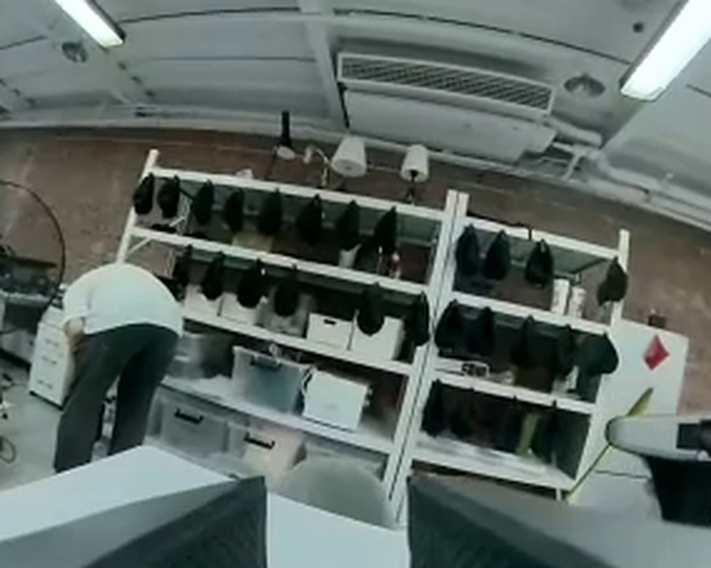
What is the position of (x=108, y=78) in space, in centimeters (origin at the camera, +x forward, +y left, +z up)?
(292.7, 232.4, 198.1)

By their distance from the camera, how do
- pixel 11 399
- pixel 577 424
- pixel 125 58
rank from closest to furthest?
1. pixel 577 424
2. pixel 11 399
3. pixel 125 58

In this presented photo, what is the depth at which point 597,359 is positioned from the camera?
6.160 feet

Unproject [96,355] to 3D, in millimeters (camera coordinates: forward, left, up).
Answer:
(1415, 1124, -307)

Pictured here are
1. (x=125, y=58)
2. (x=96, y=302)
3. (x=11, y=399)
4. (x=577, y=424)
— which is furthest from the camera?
(x=125, y=58)

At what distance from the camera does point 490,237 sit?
211.3cm

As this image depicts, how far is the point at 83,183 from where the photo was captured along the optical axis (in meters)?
3.40

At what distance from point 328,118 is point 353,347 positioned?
2139 mm

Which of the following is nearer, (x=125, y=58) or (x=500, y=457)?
(x=500, y=457)

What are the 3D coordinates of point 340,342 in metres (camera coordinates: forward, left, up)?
(2.131, 0.085, -0.337)

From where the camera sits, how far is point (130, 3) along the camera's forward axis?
6.938ft

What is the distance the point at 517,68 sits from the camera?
220.0 centimetres

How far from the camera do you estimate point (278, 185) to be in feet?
7.49

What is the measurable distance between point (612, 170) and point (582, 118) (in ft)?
1.51

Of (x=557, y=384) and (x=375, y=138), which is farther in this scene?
(x=375, y=138)

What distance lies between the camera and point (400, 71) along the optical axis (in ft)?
7.13

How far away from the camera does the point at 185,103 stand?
3.46 meters

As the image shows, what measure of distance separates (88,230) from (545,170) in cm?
420.0

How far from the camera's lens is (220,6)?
214.0 cm

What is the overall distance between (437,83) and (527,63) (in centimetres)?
62.6

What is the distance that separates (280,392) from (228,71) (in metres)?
2.67

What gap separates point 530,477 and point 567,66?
8.265 feet

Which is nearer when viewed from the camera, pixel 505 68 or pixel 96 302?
pixel 96 302
